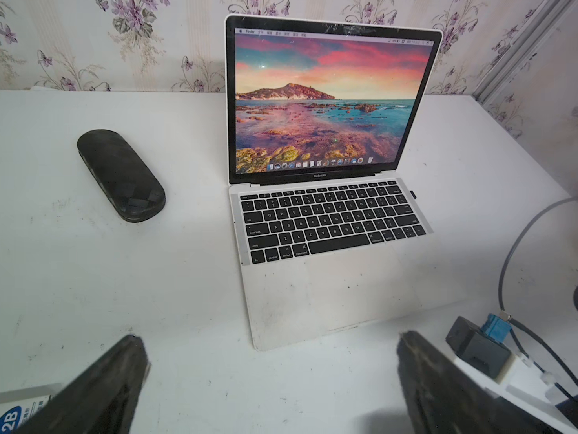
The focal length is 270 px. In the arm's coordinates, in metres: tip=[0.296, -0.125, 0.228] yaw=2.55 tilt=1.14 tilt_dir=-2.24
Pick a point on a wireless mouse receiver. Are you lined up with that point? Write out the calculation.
Wireless mouse receiver: pixel (413, 195)
Spot straight below the gripper: (236, 391)
Gap right in the picture ≈ 0.280 m
Gap up in the picture ≈ 0.261 m
Picture right, in the arm's axes = (cos(yaw), sin(yaw)) = (cos(2.55), sin(2.55)) = (-0.830, 0.558)
Picture up, in the arm's axes = (-sin(yaw), cos(yaw)) = (-0.558, -0.830)
Move = gap right · picture right + gap up · picture up = 0.280 · (-0.830, 0.558) + 0.261 · (-0.558, -0.830) = (-0.378, -0.060) m
Goal = tip + move = (0.296, -0.125) + (-0.378, -0.060) = (-0.082, -0.185) m
Length of the move = √((-0.378)² + (-0.060)²) = 0.383 m
Lined up (within 0.02 m)? 0.383 ≥ 0.02, so no
